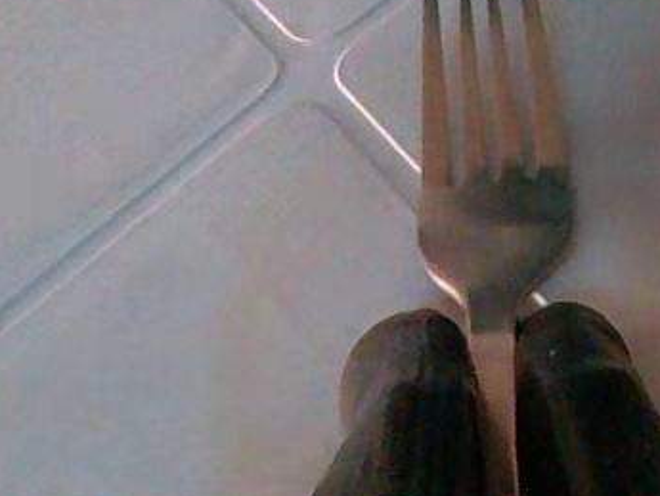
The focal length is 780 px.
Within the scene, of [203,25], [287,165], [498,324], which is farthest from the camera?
[203,25]

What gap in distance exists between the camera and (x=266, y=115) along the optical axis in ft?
0.452

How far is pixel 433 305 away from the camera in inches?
4.28

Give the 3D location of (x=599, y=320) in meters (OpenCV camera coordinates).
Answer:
(0.034, 0.009, 0.094)

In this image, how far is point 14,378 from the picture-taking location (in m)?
0.125

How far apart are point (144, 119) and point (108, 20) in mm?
35

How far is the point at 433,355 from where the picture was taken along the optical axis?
0.084 m

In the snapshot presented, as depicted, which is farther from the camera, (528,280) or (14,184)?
(14,184)

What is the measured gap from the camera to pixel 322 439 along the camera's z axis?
0.331 feet

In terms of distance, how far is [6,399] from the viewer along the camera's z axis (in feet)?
0.405

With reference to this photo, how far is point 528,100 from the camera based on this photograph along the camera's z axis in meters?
0.117

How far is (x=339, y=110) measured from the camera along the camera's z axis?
132mm

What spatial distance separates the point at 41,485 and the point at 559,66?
98 mm

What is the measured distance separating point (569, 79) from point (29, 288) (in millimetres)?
93

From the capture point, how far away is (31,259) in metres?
0.136

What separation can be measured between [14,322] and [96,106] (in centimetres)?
4.6

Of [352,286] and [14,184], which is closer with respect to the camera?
[352,286]

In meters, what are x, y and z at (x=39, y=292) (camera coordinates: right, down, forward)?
(-0.047, 0.007, 0.132)

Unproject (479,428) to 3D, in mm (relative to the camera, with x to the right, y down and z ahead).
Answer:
(15, 18, 77)

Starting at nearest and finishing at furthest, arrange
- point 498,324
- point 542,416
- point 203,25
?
point 542,416 < point 498,324 < point 203,25

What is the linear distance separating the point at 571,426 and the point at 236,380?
0.184ft

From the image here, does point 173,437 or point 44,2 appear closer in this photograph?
point 173,437

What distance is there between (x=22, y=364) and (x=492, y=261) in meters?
0.075
